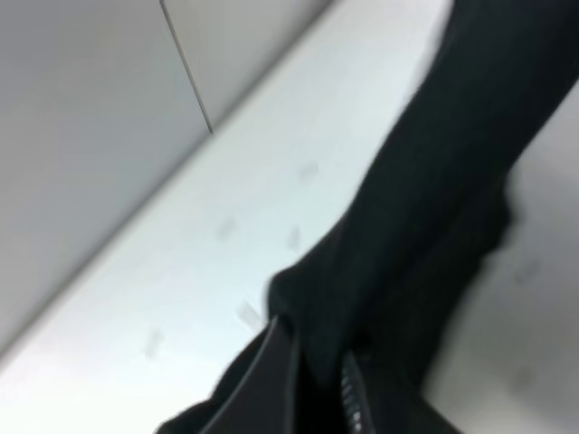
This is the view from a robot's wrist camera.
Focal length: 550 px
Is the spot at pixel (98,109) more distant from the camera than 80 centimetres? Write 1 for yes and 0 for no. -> 0
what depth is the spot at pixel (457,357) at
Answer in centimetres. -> I'd say 53.6 centimetres.
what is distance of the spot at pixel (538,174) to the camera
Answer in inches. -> Close to 25.6 inches.
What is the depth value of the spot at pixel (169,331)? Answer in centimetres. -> Roughly 61.7 centimetres.
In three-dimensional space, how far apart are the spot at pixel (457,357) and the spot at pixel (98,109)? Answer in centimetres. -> Straight line: 44.7 centimetres.
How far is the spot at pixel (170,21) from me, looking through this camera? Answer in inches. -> The depth is 24.8 inches.
